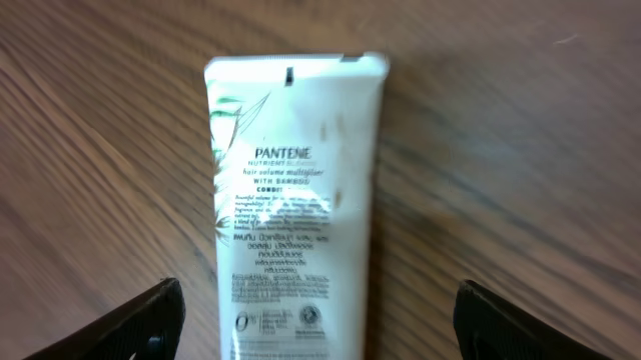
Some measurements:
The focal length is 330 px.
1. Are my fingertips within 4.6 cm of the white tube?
yep
